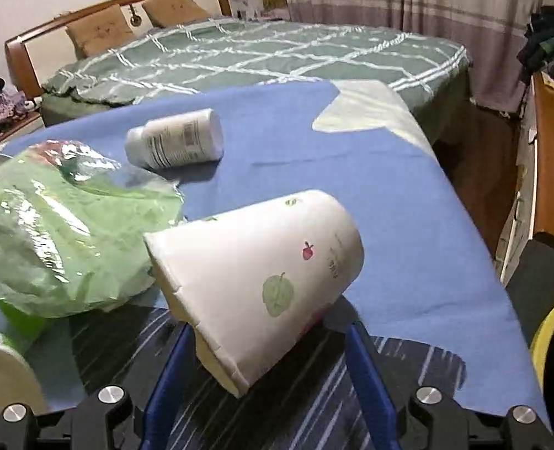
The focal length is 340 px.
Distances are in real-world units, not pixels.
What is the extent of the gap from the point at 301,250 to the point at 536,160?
2.808 feet

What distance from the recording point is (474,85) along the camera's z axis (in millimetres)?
2216

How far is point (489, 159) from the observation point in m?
1.825

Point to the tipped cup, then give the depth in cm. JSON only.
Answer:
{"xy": [255, 288], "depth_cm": 12.6}

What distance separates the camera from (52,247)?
0.146m

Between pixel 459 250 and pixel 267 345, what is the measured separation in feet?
0.489

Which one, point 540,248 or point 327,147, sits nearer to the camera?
point 327,147

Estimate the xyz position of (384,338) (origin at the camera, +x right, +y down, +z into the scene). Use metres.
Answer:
(0.055, 0.057, 0.158)

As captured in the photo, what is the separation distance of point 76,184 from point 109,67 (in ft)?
6.138

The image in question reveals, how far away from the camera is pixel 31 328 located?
0.514 feet

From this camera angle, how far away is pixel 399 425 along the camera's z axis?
0.216 feet

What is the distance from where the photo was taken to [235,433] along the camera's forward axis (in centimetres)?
12.7

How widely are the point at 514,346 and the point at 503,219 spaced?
1.616m

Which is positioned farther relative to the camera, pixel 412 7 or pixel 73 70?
pixel 412 7

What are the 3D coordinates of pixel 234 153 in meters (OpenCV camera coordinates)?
(-0.039, -0.066, 0.304)

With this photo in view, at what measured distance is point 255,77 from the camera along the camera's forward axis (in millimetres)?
1125

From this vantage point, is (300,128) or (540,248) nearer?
(300,128)

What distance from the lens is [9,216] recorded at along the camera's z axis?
0.486 feet
